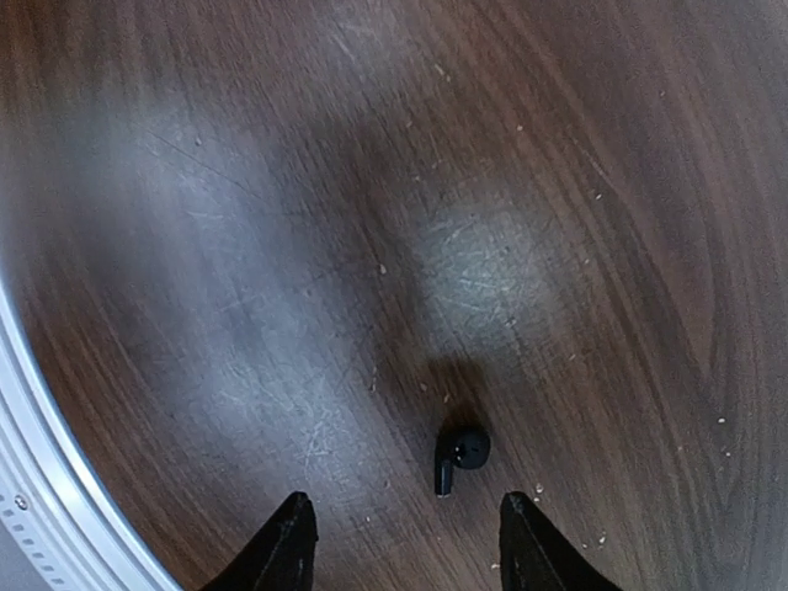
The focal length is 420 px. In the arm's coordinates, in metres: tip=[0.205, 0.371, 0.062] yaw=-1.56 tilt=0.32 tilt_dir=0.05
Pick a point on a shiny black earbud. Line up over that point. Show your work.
Shiny black earbud: at (461, 448)
Where the gripper would land: (408, 433)
Gap right in the image: about 0.018 m
Gap up in the image: about -0.002 m
Image right, in the arm's axes = (cos(yaw), sin(yaw)) = (cos(-1.56), sin(-1.56)) = (0.011, -1.000)
Image up, in the arm's axes = (-sin(yaw), cos(yaw)) = (1.000, 0.011)
Move = gap right * image right + gap up * image up = 0.018 * (0.011, -1.000) + (-0.002) * (1.000, 0.011) = (-0.002, -0.018) m
New position = tip + move = (0.205, 0.371) + (-0.002, -0.018) = (0.203, 0.353) m
Length of the move = sqrt((-0.002)^2 + (-0.018)^2) = 0.018 m
Lined up already (within 0.02 m)? 0.018 < 0.02, so yes
